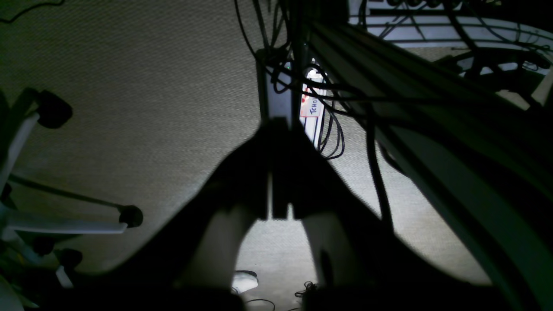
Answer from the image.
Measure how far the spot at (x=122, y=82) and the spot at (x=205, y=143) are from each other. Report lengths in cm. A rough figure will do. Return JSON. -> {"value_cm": 25}
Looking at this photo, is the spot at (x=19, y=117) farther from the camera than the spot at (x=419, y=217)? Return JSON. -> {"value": false}
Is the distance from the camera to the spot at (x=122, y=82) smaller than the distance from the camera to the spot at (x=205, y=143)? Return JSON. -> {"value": true}
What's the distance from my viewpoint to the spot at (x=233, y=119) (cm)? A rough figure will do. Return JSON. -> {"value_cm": 65}
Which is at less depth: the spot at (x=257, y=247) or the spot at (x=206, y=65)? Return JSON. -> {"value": "spot at (x=206, y=65)"}
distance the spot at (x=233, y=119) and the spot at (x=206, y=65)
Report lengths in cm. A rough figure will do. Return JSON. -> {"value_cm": 16}
